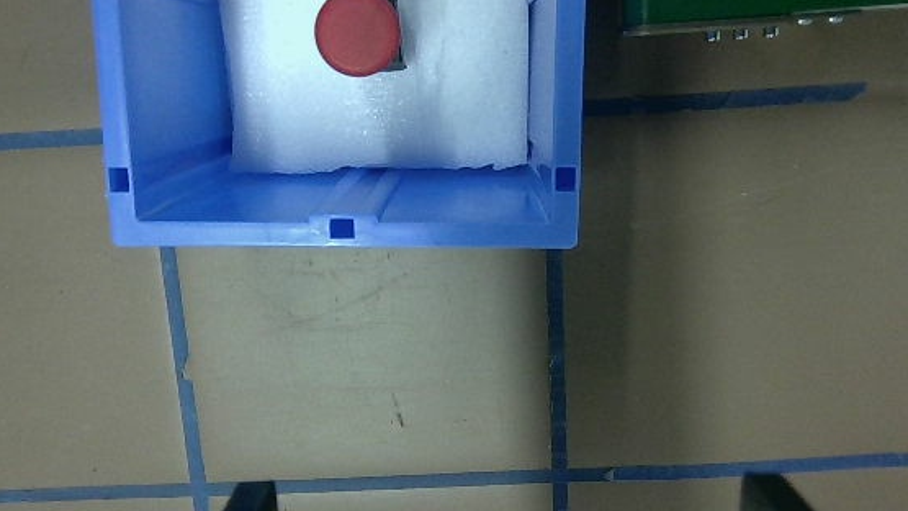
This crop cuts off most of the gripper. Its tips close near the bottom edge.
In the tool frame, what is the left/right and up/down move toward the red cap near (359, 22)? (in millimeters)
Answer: 52 mm left, 126 mm up
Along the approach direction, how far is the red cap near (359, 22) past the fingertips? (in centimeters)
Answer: about 18.9 cm
